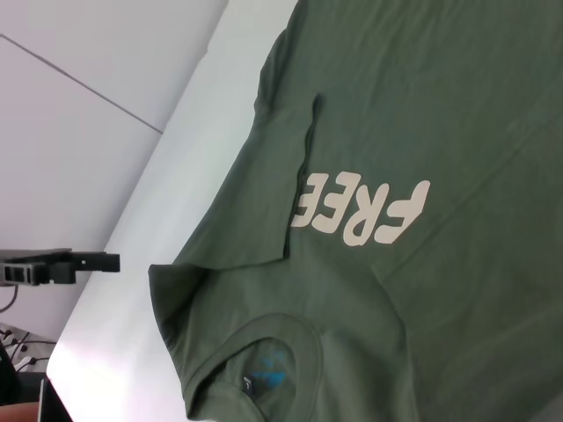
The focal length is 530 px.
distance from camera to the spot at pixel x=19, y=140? 0.875 m
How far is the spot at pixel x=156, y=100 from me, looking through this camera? 0.986 m
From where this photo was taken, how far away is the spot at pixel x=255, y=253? 0.503 m
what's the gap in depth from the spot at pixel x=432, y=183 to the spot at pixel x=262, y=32 0.421 m
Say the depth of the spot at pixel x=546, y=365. 0.259 m
